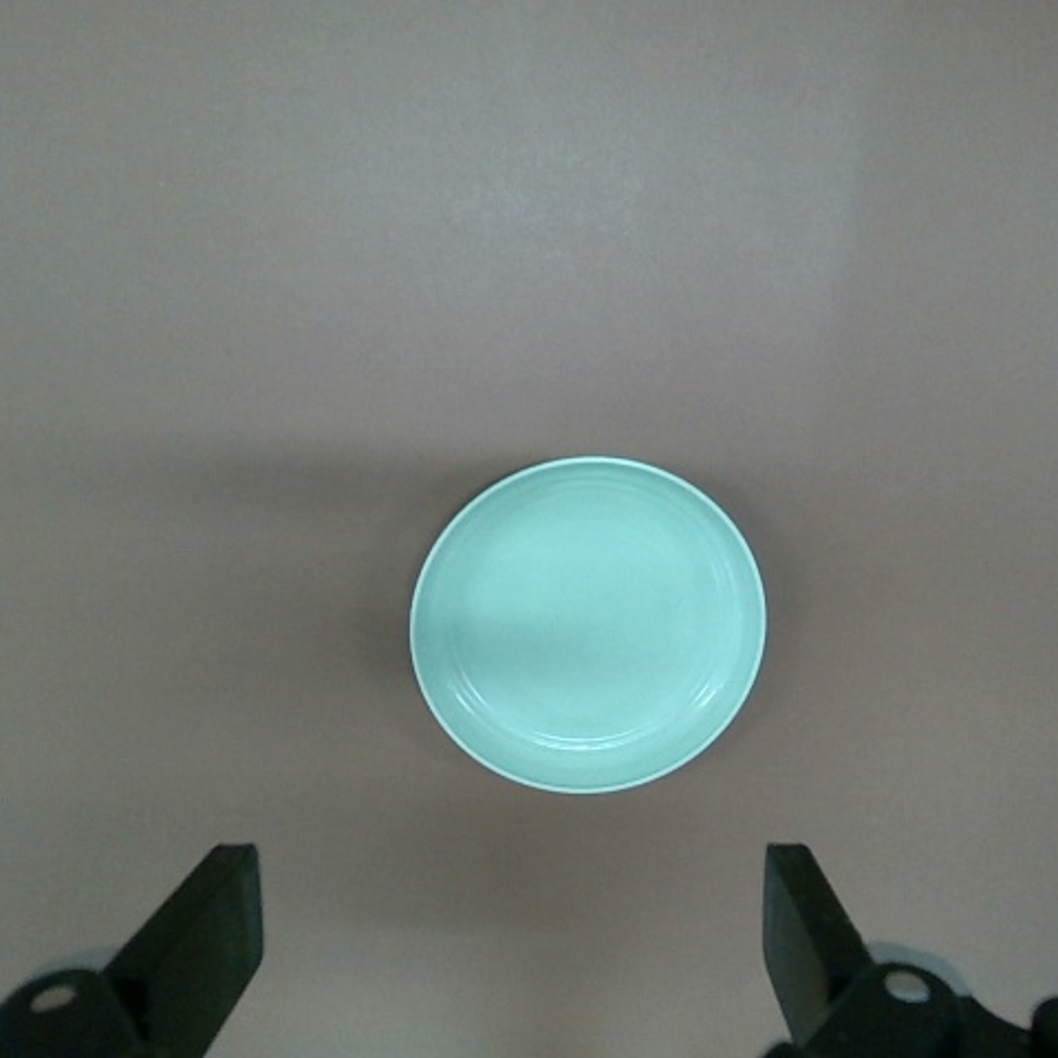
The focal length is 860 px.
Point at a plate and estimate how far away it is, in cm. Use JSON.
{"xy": [589, 616], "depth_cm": 49.6}
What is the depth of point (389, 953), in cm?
54.6
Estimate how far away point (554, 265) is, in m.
0.45
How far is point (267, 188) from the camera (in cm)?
42.8
